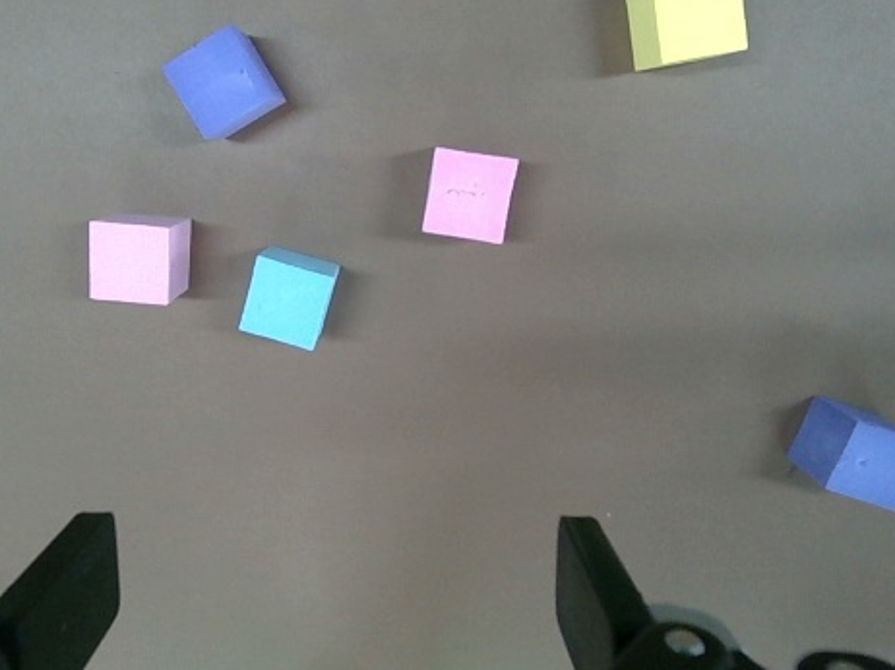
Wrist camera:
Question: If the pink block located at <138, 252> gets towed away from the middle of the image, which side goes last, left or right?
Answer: right

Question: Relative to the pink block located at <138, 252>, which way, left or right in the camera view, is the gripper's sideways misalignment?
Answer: right

